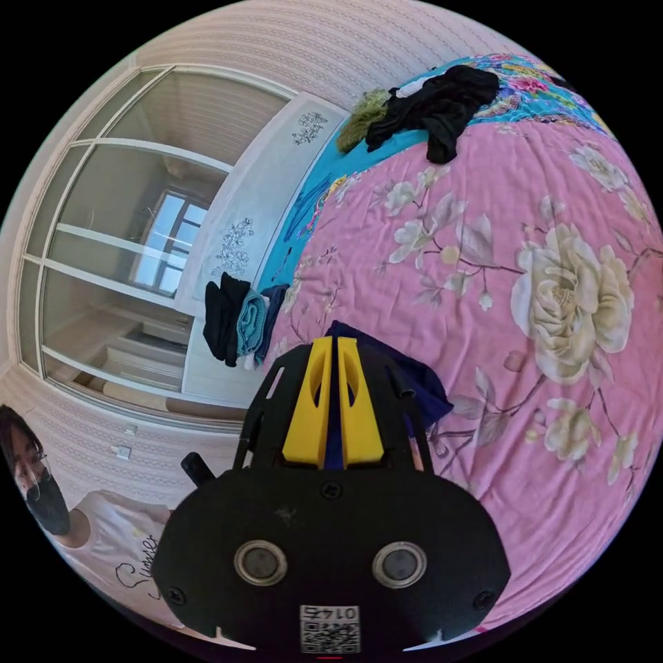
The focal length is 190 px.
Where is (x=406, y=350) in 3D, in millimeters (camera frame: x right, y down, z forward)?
(102, 17, 258)

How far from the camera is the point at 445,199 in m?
0.239

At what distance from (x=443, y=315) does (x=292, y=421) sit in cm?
23.3

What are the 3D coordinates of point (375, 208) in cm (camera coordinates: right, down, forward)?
(9.6, -29.5, 37.9)

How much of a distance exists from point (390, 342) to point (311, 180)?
1.133 meters

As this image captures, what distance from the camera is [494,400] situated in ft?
0.497

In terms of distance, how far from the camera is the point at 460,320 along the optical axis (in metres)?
0.207

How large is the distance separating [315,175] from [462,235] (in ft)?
3.566

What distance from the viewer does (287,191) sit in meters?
0.960

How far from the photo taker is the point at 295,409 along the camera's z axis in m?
0.073

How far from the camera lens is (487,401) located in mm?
157

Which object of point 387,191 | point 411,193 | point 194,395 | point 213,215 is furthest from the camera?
point 194,395

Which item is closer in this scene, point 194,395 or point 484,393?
point 484,393

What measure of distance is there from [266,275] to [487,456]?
3.660ft

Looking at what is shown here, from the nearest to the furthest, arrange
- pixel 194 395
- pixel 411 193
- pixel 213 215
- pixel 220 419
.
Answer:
pixel 411 193 → pixel 213 215 → pixel 194 395 → pixel 220 419

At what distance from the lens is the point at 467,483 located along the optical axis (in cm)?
14.0

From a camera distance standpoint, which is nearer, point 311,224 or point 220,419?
point 311,224

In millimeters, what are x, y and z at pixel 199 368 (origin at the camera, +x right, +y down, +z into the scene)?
(-914, 208, 1132)

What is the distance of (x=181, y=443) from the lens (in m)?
1.026

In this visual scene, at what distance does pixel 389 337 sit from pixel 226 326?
577mm

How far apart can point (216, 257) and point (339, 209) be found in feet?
2.566

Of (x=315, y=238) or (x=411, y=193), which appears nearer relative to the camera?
(x=411, y=193)

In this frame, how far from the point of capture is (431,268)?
0.252 meters
